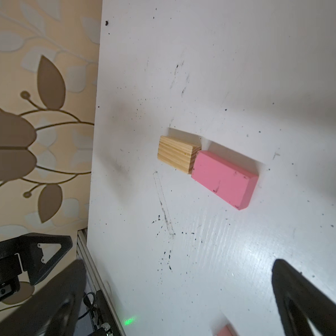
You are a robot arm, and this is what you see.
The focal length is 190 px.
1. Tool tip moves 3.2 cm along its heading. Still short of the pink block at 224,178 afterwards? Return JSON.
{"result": true}
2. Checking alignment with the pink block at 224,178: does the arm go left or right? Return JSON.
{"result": "right"}
